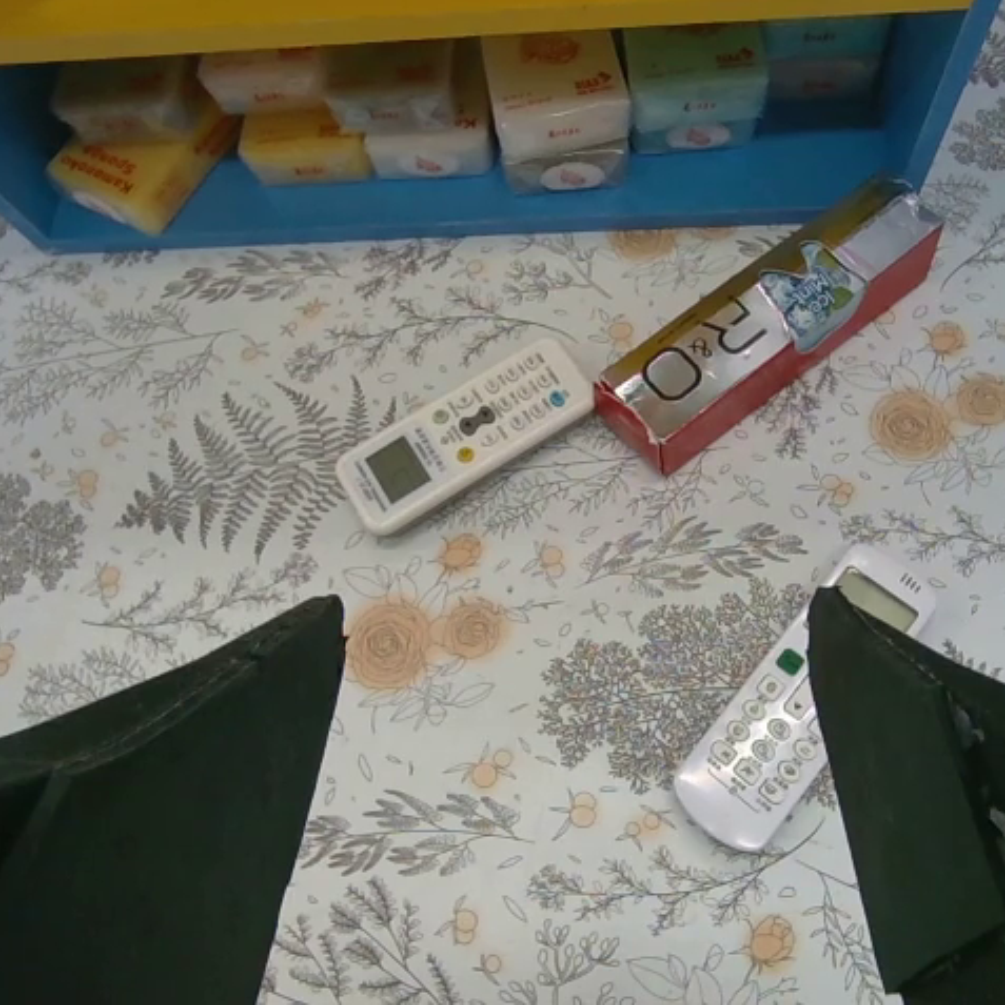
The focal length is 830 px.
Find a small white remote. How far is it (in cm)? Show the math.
Position in the image: (420, 462)
Edges: (353, 502), (579, 371)
Span in the image = sqrt((579 - 353)^2 + (502 - 371)^2) = 261 px
Real span ≈ 12.8 cm
Distance from the camera = focal length * real span / span in the image = 830 * 12.8 / 261 = 40.7 cm
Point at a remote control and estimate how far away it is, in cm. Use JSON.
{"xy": [746, 772], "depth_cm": 34.6}
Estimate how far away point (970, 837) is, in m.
0.087
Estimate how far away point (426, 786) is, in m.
0.373
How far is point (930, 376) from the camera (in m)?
0.424
